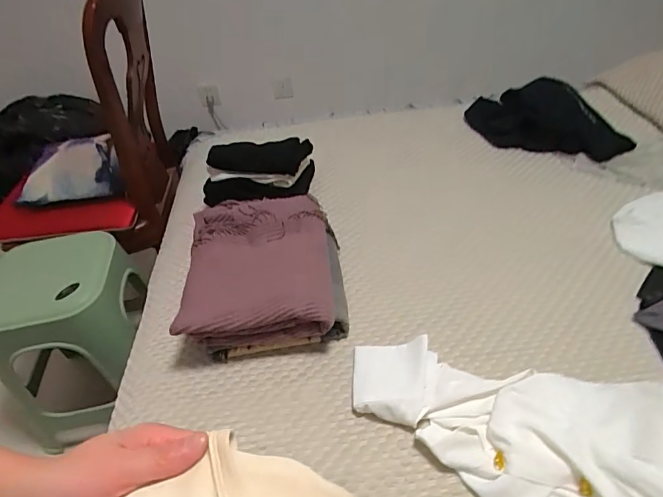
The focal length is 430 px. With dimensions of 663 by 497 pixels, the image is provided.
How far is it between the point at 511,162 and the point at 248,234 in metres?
0.707

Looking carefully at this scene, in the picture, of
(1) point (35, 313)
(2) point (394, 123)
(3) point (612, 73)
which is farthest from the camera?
(3) point (612, 73)

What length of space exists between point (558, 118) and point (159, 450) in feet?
3.895

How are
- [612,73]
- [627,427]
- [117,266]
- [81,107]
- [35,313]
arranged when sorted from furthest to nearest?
[81,107]
[612,73]
[117,266]
[35,313]
[627,427]

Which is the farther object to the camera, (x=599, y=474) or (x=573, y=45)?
(x=573, y=45)

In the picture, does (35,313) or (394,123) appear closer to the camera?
(35,313)

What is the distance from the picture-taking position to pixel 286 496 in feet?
0.840

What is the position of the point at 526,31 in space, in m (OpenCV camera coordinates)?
(0.608, -0.678, 1.356)

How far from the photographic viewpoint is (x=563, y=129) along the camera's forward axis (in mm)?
1102

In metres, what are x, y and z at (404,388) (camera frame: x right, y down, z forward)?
(0.105, 0.201, 0.624)

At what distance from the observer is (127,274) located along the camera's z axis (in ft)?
3.626

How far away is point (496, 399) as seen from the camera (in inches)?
23.35

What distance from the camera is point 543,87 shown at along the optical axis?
1.196 m

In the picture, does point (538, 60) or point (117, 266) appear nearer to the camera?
point (117, 266)

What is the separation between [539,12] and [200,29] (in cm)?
97.4

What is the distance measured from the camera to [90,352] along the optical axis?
977mm

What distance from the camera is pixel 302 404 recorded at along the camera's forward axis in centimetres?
64.8

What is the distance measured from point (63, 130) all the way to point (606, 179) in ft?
5.568

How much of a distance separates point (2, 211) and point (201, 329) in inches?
31.79

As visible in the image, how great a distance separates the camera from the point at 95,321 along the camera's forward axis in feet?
3.307

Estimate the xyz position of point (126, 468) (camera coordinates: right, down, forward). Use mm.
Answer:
(-122, 131, 258)

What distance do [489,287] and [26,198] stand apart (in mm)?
1123

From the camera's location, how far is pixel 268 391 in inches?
26.17
